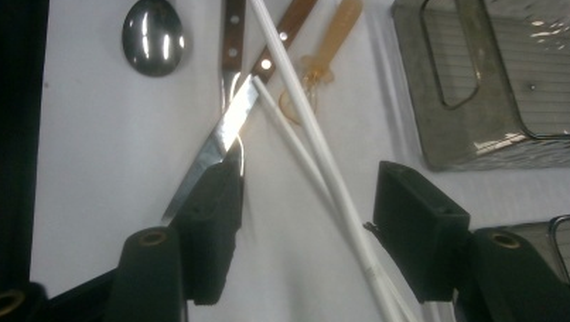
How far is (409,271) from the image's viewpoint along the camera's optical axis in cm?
8.0

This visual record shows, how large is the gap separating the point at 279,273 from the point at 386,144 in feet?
0.389

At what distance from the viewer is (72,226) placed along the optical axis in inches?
6.31

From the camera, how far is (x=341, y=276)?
0.190 meters

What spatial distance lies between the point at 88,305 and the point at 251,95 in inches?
6.37

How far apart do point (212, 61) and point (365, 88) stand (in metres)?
0.114

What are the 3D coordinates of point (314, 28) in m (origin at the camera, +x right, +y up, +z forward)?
(0.023, 0.102, 0.238)

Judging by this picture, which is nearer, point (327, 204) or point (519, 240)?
point (519, 240)

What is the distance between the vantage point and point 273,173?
0.647 feet

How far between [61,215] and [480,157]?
24.4cm

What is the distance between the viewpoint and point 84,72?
7.23 inches

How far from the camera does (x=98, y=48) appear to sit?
0.190m

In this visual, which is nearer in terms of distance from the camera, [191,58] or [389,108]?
[191,58]

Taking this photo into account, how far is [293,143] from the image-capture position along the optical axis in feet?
0.670

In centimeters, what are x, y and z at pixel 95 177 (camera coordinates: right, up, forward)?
(-10.6, -0.9, 16.9)

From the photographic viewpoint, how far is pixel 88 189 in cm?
16.7

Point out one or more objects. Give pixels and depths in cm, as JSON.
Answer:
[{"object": "metal spoon", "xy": [153, 36], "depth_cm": 19.1}]

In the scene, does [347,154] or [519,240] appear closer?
[519,240]
